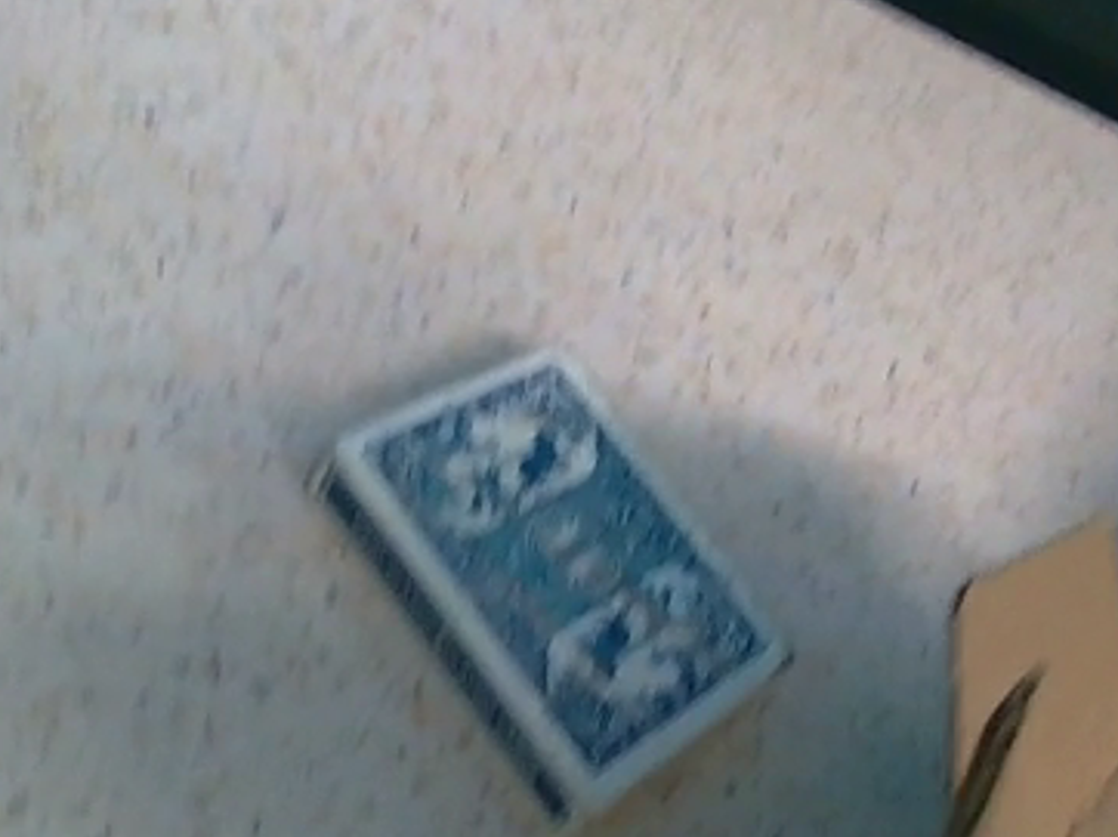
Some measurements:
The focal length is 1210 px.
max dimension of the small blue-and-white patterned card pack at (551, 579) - 0.09 m
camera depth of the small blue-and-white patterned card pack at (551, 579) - 0.24 m
